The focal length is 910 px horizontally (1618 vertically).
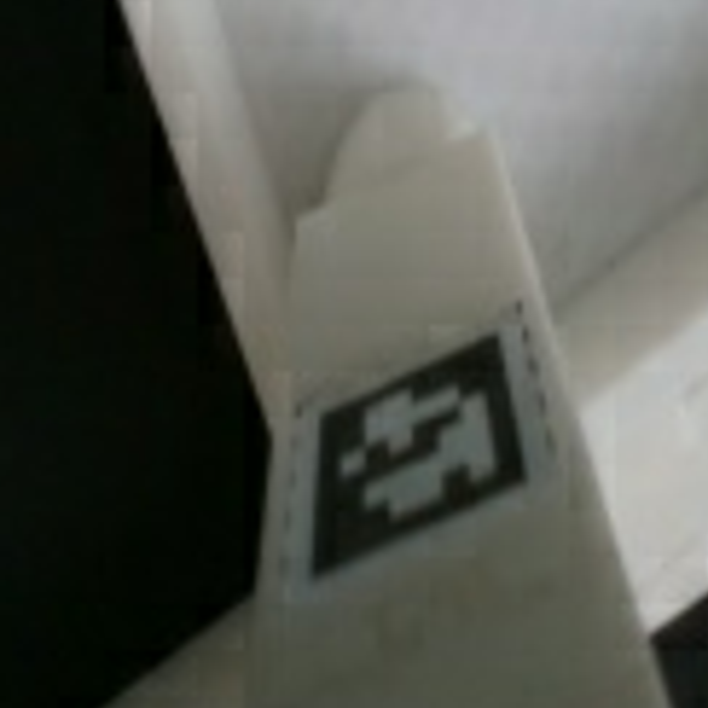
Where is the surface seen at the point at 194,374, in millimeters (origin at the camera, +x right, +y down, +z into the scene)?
(-30, 2, 177)

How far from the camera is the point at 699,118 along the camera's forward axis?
16.4cm

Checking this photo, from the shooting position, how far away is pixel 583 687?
6.7cm

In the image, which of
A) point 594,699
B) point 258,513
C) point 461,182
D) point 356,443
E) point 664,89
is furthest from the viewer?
point 258,513

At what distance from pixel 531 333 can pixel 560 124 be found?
0.231ft

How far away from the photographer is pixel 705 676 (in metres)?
0.19

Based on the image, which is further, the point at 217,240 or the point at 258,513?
the point at 258,513

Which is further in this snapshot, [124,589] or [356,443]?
[124,589]

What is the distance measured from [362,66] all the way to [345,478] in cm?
7.8

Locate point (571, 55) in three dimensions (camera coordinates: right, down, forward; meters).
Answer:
(0.039, -0.030, 0.162)

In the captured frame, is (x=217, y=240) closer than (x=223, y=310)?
Yes

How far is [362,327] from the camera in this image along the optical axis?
0.11 meters

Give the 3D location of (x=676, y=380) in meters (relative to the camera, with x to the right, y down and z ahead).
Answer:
(0.053, 0.002, 0.147)

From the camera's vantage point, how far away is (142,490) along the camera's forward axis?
0.598 ft

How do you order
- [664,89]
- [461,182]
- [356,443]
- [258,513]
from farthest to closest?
[258,513] > [664,89] > [461,182] > [356,443]

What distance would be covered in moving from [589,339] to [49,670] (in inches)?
4.49

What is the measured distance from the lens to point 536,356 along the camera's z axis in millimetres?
97

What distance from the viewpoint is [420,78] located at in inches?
6.42

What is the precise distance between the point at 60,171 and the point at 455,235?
0.08 meters

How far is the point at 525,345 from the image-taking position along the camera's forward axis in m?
0.10

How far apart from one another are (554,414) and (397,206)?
0.05m

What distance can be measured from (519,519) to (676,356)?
0.08m

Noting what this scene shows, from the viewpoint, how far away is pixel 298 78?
0.16m
